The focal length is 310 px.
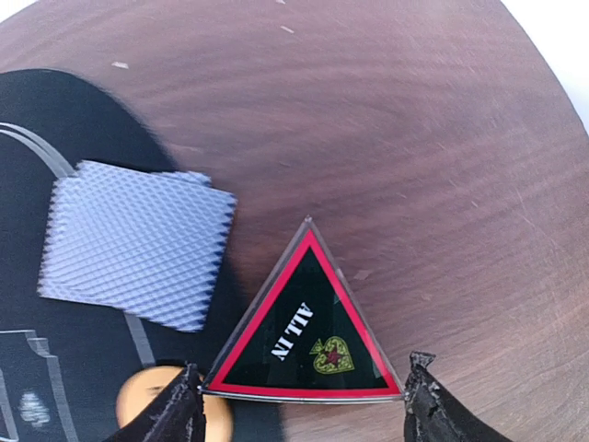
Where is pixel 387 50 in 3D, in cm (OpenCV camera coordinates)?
(5.5, -10.4, 17.0)

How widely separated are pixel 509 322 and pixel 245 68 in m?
0.20

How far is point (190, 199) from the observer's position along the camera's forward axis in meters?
0.13

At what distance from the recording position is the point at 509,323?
5.14 inches

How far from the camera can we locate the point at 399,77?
0.538 feet

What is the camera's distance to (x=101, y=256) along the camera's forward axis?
12.3cm

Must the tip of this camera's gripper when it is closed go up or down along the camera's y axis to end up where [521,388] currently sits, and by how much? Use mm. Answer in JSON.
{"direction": "down", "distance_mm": 37}

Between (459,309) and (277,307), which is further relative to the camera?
(459,309)

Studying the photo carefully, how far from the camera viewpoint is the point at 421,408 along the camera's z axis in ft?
0.22

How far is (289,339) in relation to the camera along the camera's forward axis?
0.289 feet

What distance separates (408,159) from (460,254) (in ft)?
0.18

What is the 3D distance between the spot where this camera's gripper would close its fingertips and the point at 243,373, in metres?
0.02

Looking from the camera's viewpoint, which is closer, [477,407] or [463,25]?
[477,407]

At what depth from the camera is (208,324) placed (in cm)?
12.2

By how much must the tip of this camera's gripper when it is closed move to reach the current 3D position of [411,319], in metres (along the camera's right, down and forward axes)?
(0.049, -0.009, 0.037)

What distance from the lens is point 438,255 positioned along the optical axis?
0.14 m

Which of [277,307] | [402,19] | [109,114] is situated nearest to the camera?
[277,307]

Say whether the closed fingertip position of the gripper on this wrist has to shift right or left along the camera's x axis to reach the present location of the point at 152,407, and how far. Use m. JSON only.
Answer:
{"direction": "left", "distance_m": 0.038}

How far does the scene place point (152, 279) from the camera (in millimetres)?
123

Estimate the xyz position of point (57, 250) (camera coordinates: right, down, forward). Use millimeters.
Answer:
(-120, 16, 122)

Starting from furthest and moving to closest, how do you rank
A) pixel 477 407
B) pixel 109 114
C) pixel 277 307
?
pixel 109 114 → pixel 477 407 → pixel 277 307

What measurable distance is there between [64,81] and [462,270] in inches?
10.17

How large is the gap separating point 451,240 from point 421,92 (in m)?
0.09

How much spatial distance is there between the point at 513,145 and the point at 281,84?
14.6 cm

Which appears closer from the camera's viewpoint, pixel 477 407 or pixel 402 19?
pixel 477 407

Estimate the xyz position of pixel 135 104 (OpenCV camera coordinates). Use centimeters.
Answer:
(-9.0, -6.3, 14.9)

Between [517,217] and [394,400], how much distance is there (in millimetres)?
126
